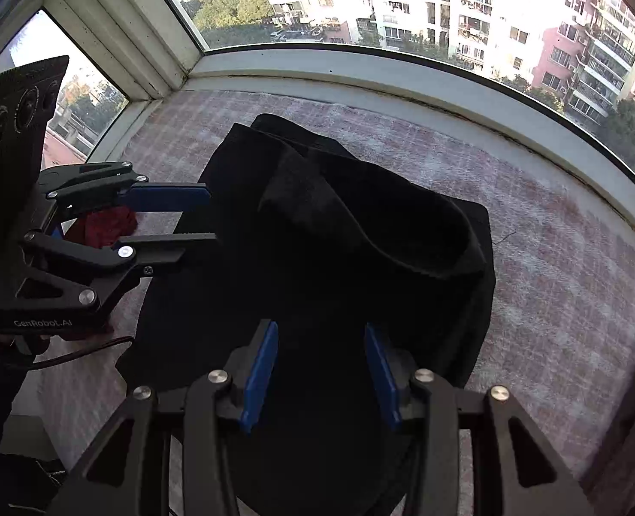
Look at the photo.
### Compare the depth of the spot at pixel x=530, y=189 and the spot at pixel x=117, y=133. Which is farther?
the spot at pixel x=117, y=133

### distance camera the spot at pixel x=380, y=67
about 224 millimeters

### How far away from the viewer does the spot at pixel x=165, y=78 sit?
about 308 millimeters

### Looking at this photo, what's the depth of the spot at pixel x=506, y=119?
about 176 millimeters

